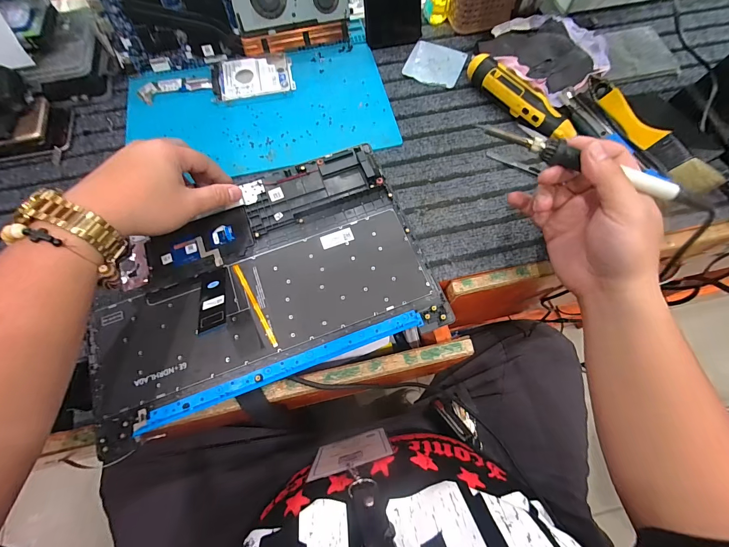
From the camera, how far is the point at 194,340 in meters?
0.337

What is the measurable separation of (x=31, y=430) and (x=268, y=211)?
26.7cm

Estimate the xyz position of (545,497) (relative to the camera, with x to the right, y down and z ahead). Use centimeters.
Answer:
(21.7, 26.9, 40.1)

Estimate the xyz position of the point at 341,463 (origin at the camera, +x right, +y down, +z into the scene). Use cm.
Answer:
(-2.5, 20.7, 36.3)

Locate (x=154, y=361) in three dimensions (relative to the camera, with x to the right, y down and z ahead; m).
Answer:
(-0.208, 0.087, 0.331)

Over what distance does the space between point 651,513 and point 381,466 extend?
9.12 inches

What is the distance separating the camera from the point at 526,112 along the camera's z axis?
1.369ft

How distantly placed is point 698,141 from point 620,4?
29.1 cm

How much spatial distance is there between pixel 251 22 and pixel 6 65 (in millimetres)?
306

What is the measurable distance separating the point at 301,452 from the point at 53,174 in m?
0.499

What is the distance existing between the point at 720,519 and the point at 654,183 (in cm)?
26.5

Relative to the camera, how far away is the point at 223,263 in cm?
36.8

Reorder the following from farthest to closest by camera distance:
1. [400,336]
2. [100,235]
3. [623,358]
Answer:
1. [400,336]
2. [623,358]
3. [100,235]

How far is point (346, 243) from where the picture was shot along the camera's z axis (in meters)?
0.372

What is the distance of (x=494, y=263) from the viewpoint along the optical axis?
367 millimetres

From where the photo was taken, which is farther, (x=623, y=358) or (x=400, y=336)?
(x=400, y=336)

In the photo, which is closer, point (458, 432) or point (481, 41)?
point (458, 432)

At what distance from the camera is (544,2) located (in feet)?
1.798

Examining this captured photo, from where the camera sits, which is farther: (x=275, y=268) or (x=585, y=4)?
(x=585, y=4)

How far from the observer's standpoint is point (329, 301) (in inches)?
13.76

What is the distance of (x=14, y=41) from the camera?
40.7cm

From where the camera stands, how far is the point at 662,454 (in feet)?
0.905

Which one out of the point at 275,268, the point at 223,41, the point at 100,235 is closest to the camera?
the point at 100,235
